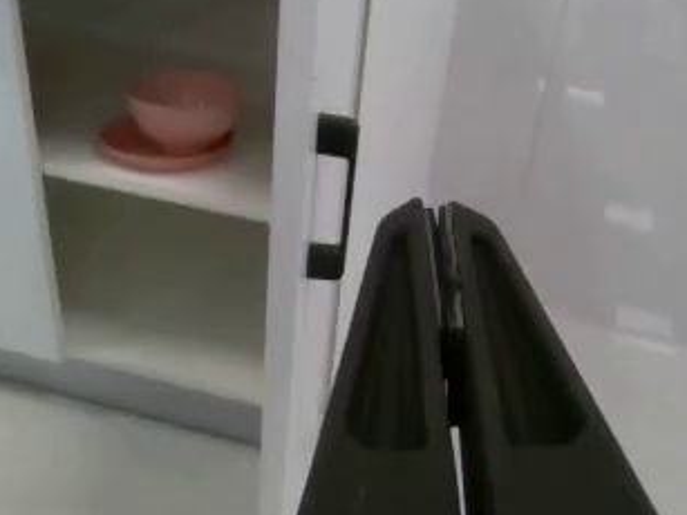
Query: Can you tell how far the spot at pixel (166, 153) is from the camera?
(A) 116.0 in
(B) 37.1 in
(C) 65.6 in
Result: (B)
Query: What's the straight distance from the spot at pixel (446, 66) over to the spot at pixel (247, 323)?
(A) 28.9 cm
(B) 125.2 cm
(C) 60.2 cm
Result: (C)
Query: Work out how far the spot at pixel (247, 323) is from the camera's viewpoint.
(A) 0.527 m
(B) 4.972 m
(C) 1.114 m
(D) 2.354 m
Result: (C)
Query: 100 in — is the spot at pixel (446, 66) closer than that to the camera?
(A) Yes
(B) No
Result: (A)
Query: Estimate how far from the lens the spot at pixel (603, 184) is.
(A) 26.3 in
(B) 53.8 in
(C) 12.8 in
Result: (B)
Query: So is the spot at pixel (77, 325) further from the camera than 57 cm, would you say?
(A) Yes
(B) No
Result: (A)
